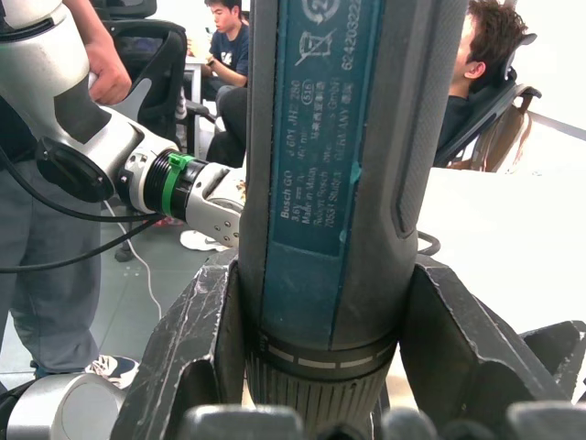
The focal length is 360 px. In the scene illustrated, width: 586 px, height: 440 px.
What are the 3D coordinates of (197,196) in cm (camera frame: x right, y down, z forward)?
(-7.5, -1.7, 27.8)

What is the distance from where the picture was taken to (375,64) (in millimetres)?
55

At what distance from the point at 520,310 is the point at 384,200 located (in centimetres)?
33.3

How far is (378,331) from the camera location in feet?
0.240

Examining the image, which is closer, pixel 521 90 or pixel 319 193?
pixel 319 193

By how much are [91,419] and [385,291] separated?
341 mm

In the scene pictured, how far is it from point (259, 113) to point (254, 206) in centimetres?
1.7

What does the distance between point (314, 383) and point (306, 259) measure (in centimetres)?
3.0

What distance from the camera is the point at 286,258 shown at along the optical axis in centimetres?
6.7

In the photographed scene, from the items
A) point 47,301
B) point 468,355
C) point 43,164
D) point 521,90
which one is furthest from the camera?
point 521,90

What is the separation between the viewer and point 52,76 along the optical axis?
0.249 meters

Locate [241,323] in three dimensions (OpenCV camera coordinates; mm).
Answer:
(-11, 23, 78)

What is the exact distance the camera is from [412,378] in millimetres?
78

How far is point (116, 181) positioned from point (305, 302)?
0.273m

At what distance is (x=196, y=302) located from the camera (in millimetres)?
66

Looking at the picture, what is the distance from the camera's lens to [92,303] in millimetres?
831

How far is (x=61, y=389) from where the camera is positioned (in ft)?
0.982

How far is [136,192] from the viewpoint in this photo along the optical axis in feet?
0.946

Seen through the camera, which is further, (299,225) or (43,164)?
(43,164)

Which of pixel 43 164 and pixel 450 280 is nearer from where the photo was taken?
pixel 450 280

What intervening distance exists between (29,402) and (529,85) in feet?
4.142

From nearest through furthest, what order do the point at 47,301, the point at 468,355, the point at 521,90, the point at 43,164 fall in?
the point at 468,355 → the point at 43,164 → the point at 47,301 → the point at 521,90

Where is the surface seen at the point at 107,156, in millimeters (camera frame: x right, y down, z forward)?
(-149, -50, 285)
